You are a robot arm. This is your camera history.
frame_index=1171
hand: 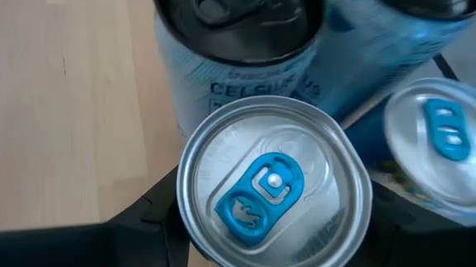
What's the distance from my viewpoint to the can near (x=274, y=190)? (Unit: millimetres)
Around 71 mm
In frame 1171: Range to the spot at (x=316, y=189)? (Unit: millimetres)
Around 73 mm
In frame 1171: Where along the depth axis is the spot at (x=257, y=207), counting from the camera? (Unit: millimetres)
Around 70 mm
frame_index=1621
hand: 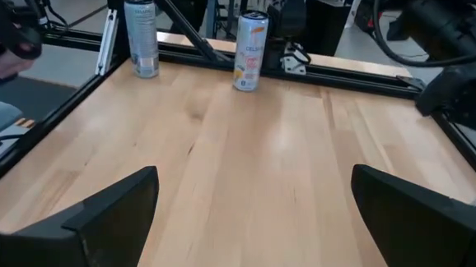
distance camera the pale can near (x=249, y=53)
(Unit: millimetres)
Around 532 mm
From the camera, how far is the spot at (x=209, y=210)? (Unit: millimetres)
Around 349 mm
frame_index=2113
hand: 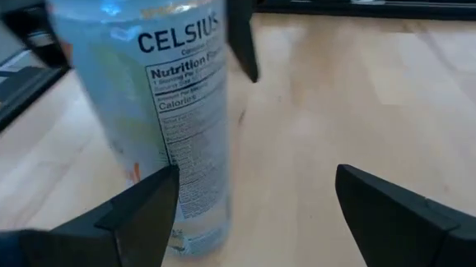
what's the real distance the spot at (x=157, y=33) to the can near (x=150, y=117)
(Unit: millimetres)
Around 31 mm
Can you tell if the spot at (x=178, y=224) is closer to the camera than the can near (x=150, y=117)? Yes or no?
No
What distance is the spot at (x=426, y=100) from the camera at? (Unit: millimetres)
Around 292 mm
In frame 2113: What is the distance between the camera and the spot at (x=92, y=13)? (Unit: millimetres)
Around 77 mm
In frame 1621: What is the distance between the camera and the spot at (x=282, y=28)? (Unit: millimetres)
Around 554 mm
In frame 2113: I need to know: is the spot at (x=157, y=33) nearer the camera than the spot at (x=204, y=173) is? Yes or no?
Yes
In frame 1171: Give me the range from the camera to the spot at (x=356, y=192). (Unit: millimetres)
Around 72 mm
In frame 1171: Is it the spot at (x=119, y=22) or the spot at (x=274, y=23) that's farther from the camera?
The spot at (x=119, y=22)
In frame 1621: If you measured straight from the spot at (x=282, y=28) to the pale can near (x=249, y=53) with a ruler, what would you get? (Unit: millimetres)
Around 94 mm
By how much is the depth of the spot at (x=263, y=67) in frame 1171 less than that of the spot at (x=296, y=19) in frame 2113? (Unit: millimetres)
379 mm
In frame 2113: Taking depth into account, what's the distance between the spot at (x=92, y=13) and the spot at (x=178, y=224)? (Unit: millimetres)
Around 104 mm
